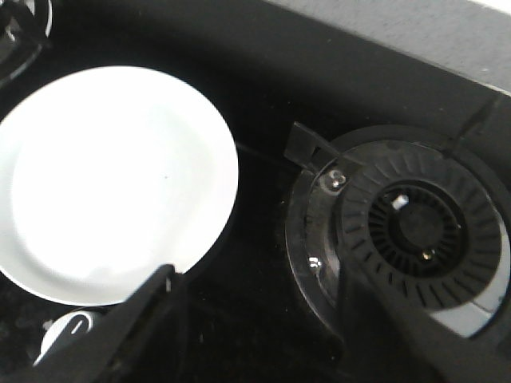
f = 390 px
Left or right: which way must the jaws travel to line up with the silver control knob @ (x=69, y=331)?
Measured against the claw, the silver control knob @ (x=69, y=331) lies left.
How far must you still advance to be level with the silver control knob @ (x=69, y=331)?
The approach depth from the fingertips to the silver control knob @ (x=69, y=331) is about 8.3 cm.
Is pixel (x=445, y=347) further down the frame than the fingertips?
Yes.
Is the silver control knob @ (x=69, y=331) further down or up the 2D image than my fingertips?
The silver control knob @ (x=69, y=331) is further down in the 2D image.
